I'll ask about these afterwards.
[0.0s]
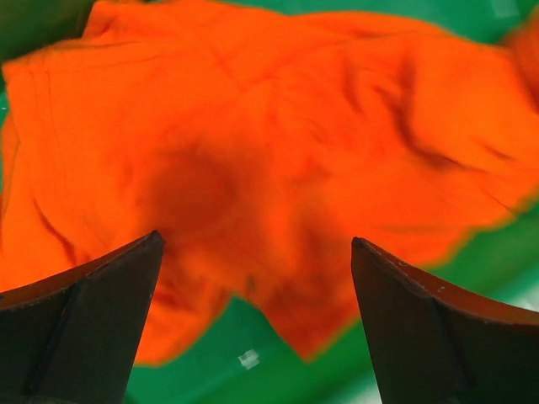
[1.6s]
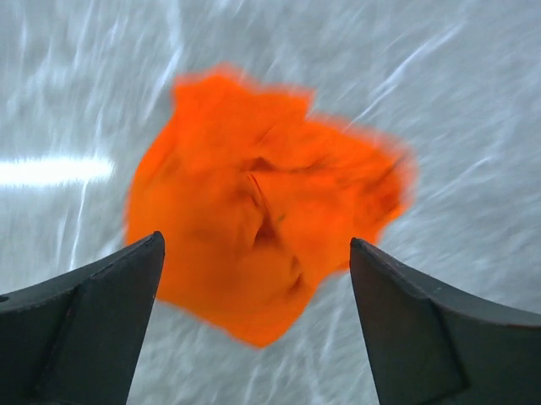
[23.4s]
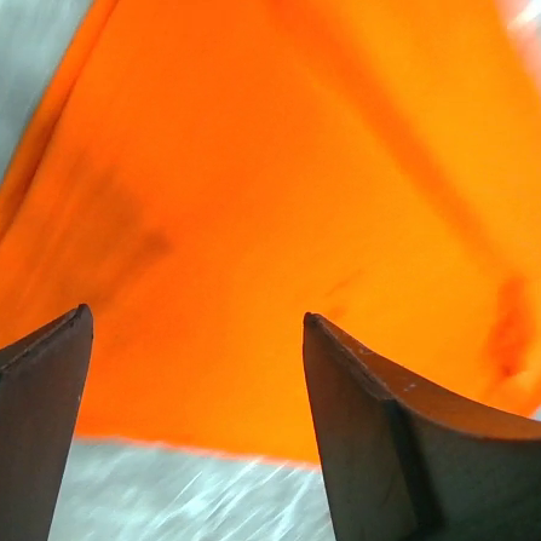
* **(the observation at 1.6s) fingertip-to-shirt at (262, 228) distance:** 18 cm
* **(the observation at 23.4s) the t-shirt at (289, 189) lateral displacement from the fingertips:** 4 cm to the right
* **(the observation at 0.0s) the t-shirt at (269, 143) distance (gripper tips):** 6 cm
